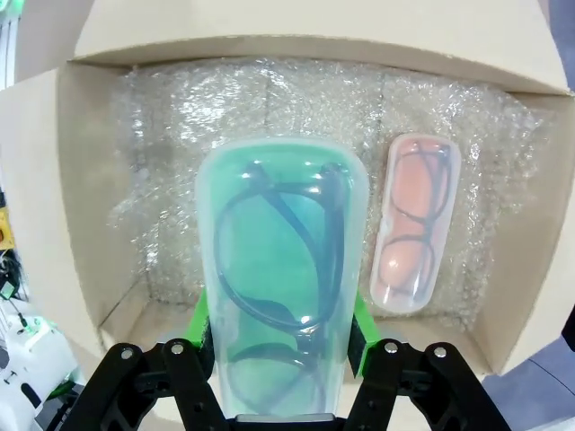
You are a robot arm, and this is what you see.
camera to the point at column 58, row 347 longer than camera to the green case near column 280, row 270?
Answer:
Yes
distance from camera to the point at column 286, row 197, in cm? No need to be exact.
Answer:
The depth is 11 cm.
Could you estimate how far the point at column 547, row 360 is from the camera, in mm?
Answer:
It's about 1345 mm away.
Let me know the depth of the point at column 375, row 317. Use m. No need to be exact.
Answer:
0.32 m from the camera.
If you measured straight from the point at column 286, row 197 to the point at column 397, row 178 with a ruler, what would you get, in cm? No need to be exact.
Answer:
Looks like 18 cm.
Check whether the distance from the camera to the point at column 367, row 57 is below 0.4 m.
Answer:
Yes
